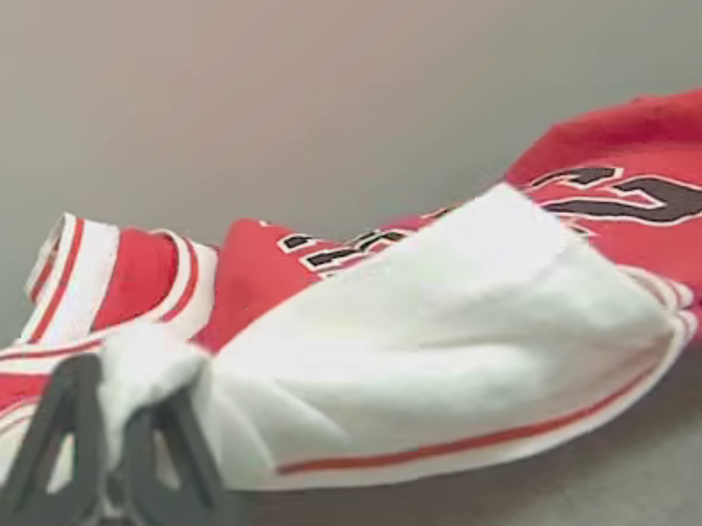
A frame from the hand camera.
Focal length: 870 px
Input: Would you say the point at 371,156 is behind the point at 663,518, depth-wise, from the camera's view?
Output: yes
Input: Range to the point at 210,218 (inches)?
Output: 20.7 inches
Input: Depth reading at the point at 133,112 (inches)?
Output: 18.1 inches
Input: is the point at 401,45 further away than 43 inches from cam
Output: no
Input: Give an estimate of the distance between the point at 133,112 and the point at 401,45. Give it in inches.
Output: 6.4 inches
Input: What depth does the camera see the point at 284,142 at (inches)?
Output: 20.7 inches
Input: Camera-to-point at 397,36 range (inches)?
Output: 20.8 inches
